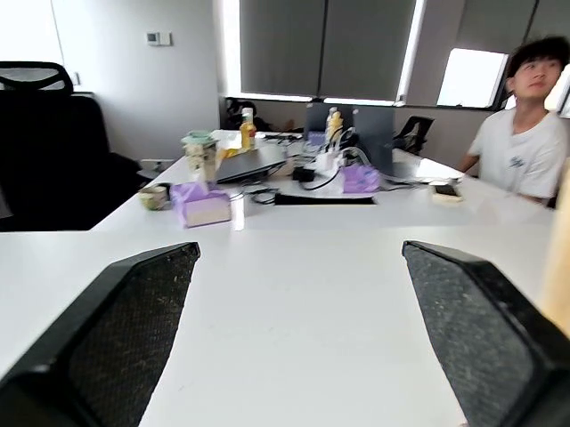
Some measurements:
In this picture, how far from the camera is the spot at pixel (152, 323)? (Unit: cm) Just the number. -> 7.0
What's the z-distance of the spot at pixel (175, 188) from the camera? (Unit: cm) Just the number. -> 62.3
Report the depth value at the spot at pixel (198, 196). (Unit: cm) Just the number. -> 56.9
